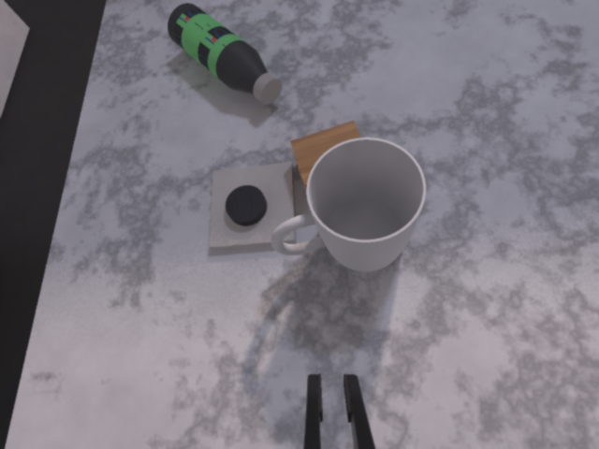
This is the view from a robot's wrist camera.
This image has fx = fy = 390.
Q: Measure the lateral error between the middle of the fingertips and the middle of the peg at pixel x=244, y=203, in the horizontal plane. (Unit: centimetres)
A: 19
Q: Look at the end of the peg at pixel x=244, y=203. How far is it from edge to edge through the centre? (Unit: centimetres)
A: 4
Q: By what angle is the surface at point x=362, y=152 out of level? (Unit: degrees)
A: 89
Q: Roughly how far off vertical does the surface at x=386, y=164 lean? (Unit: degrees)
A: 1
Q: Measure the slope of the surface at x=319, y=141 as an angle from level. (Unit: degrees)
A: 0
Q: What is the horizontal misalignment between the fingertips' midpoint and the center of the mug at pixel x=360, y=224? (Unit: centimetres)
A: 13
